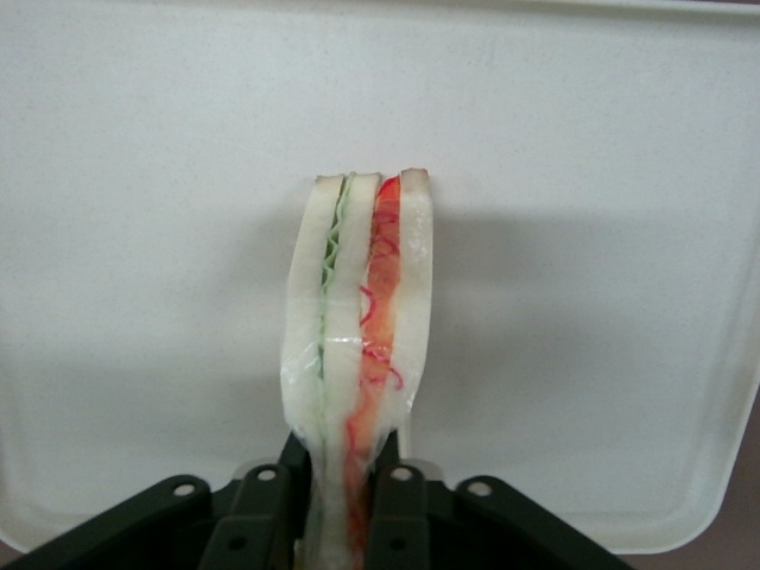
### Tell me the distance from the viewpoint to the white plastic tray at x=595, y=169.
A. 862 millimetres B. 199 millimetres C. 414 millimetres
B.

